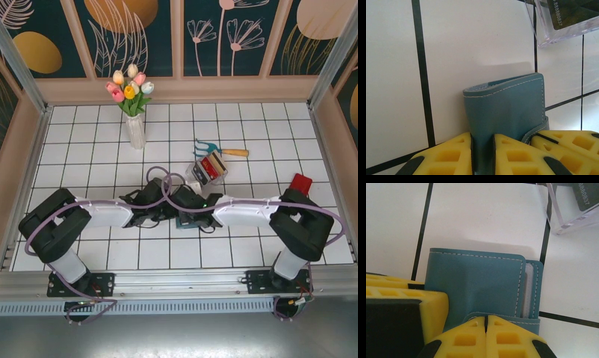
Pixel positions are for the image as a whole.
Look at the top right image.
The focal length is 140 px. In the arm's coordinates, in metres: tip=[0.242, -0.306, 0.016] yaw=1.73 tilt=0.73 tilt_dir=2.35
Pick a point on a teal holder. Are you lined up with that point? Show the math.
Teal holder: pixel (508, 109)
Where the gripper would land if lowered vertically: (483, 140)
Error right in the image ≈ 0.011 m
Error up in the image ≈ 0.020 m
Image right, in the arm's axes = (cos(yaw), sin(yaw)) = (cos(1.73), sin(1.73)) = (-0.159, 0.987)
Image up, in the arm's axes = (-sin(yaw), cos(yaw)) = (-0.987, -0.159)
Move = error right * image right + error up * image up = 0.011 * (-0.159, 0.987) + 0.020 * (-0.987, -0.159) = (-0.021, 0.008) m
New position = tip + move = (0.242, -0.306) + (-0.021, 0.008) = (0.221, -0.298) m
Distance to move = sqrt((-0.021)^2 + 0.008^2) = 0.022 m
Lined up (within 0.02 m)? 0.022 >= 0.02, so no
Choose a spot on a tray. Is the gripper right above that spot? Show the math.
Tray: pixel (555, 36)
Where the gripper would land if lowered vertically: (483, 140)
Error right in the image ≈ 0.078 m
Error up in the image ≈ 0.079 m
Image right, in the arm's axes = (cos(yaw), sin(yaw)) = (cos(1.73), sin(1.73)) = (-0.159, 0.987)
Image up, in the arm's axes = (-sin(yaw), cos(yaw)) = (-0.987, -0.159)
Move = error right * image right + error up * image up = 0.078 * (-0.159, 0.987) + 0.079 * (-0.987, -0.159) = (-0.090, 0.064) m
New position = tip + move = (0.242, -0.306) + (-0.090, 0.064) = (0.152, -0.242) m
Distance to move = sqrt((-0.090)^2 + 0.064^2) = 0.110 m
Lined up (within 0.02 m)? 0.110 >= 0.02, so no
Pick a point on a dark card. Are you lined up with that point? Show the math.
Dark card: pixel (570, 14)
Where the gripper would land if lowered vertically: (483, 140)
Error right in the image ≈ 0.079 m
Error up in the image ≈ 0.094 m
Image right, in the arm's axes = (cos(yaw), sin(yaw)) = (cos(1.73), sin(1.73)) = (-0.159, 0.987)
Image up, in the arm's axes = (-sin(yaw), cos(yaw)) = (-0.987, -0.159)
Move = error right * image right + error up * image up = 0.079 * (-0.159, 0.987) + 0.094 * (-0.987, -0.159) = (-0.105, 0.063) m
New position = tip + move = (0.242, -0.306) + (-0.105, 0.063) = (0.137, -0.243) m
Distance to move = sqrt((-0.105)^2 + 0.063^2) = 0.122 m
Lined up (within 0.02 m)? 0.122 >= 0.02, so no
